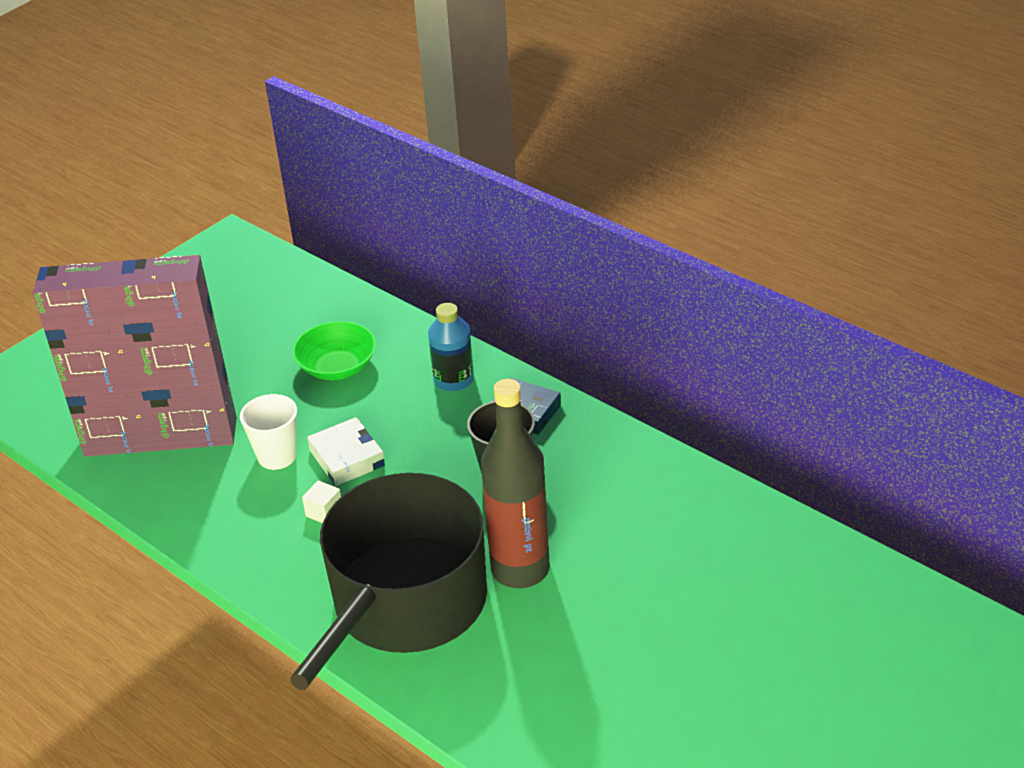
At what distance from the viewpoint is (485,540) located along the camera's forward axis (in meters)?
2.045

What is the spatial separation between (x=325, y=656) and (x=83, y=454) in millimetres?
648

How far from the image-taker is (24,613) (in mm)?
2923

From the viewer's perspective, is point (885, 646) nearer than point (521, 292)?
Yes

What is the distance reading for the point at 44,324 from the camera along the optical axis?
205.9 cm

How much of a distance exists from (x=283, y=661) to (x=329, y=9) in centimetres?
252.9

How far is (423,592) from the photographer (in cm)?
184.0

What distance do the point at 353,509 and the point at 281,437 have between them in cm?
20.4

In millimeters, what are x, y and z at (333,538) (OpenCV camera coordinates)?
(-223, 193, 1959)

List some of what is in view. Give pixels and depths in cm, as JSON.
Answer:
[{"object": "bottle", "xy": [450, 349], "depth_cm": 222.8}, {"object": "box", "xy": [137, 354], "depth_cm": 210.0}]

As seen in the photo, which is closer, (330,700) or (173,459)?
(173,459)

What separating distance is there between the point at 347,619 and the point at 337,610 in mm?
148

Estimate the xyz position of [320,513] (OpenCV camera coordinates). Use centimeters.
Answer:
(-25.3, 17.1, 207.5)

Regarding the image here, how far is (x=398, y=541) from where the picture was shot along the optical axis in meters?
2.046

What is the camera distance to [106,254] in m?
3.806

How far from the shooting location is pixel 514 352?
254.6cm

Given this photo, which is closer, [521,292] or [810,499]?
[810,499]

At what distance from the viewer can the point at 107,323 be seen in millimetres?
2064
